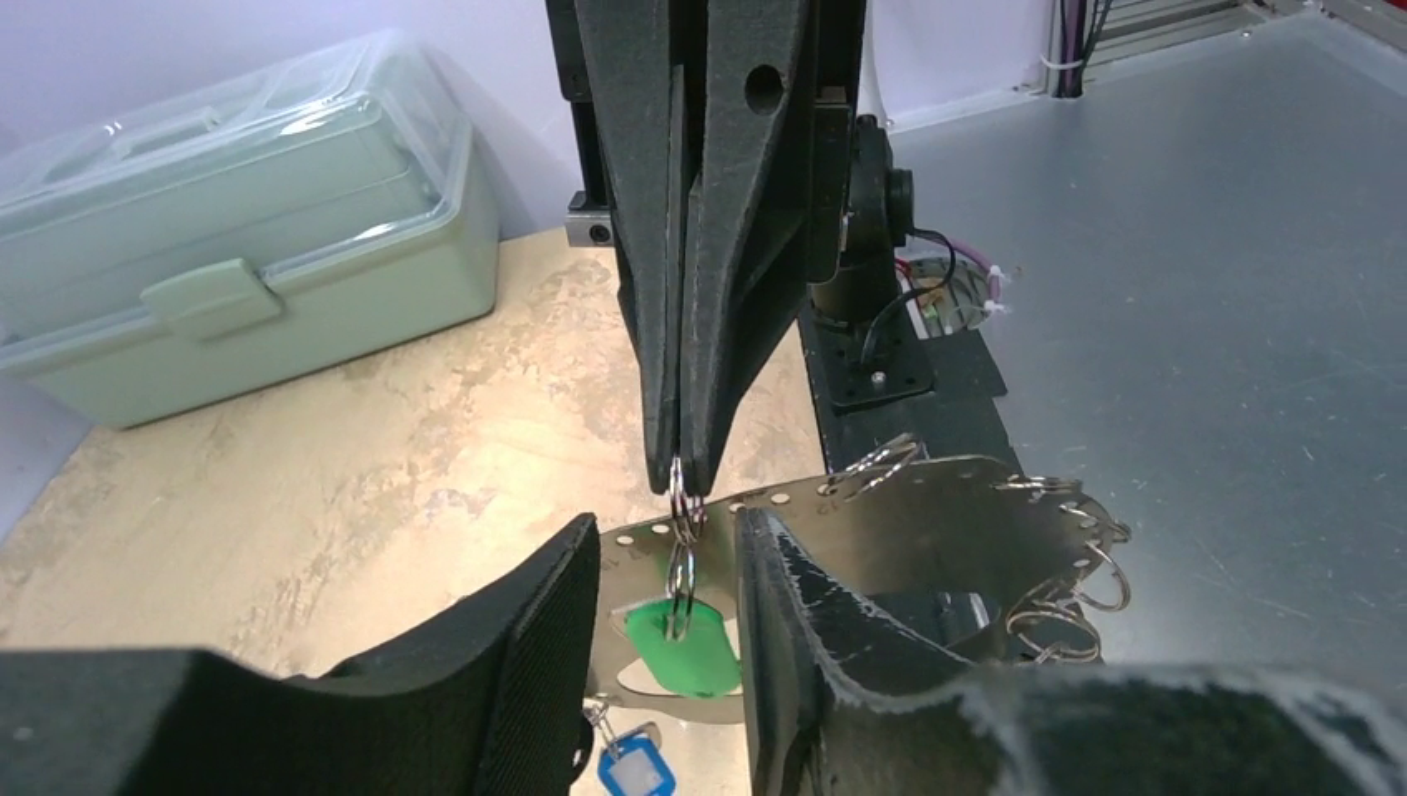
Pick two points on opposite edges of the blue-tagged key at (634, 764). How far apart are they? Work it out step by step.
Actual span ≈ 3.4 cm
Endpoints: (599, 764), (664, 764)
Span in pixels = 664 - 599 = 65 px
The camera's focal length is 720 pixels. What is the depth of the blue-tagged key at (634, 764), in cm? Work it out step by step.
Depth = focal length · actual span / span in pixels = 720 · 3.4 / 65 = 37.7 cm
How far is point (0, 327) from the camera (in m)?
0.583
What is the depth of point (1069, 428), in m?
0.429
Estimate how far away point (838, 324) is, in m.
0.512
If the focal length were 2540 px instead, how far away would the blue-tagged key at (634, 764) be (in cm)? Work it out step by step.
Depth = focal length · actual span / span in pixels = 2540 · 3.4 / 65 = 132.9 cm
